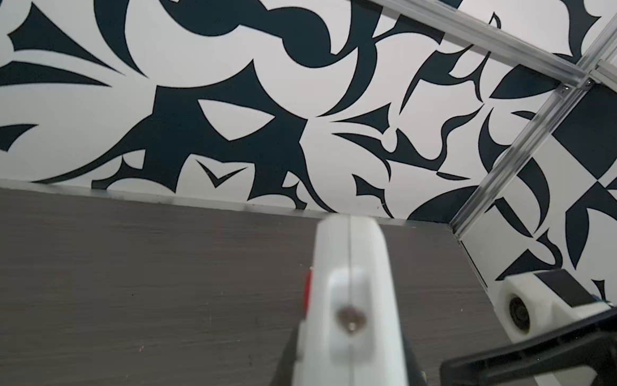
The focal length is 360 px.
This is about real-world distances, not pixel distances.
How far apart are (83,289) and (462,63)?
0.637 meters

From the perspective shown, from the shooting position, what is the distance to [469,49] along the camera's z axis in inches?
22.30

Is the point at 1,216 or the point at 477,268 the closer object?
the point at 1,216

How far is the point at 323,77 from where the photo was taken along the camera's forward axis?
0.554m

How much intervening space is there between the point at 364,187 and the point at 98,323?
48.1cm

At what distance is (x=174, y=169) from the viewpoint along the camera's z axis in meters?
0.612

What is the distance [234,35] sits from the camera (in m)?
0.483

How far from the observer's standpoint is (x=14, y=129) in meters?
0.516

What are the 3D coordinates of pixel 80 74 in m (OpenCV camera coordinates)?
(-0.294, -0.147, 0.482)

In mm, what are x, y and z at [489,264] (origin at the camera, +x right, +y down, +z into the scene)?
(425, 154, 820)

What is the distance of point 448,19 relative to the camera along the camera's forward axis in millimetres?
484

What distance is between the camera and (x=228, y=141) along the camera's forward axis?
601 mm

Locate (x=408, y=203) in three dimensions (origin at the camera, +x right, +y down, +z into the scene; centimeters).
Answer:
(23.3, 1.9, 81.0)

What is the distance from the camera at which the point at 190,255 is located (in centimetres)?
56.6

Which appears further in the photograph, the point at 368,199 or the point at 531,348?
the point at 368,199

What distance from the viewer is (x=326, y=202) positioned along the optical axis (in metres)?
0.748

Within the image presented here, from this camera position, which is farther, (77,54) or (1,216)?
(1,216)

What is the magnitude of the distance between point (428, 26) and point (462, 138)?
26.7 cm

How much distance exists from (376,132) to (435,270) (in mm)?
299

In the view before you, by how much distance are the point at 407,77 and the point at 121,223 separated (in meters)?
0.495

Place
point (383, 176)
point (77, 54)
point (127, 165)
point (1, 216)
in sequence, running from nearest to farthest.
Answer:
1. point (77, 54)
2. point (1, 216)
3. point (127, 165)
4. point (383, 176)

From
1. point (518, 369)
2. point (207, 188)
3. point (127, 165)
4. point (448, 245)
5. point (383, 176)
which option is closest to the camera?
point (518, 369)

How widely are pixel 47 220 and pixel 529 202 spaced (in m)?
0.853
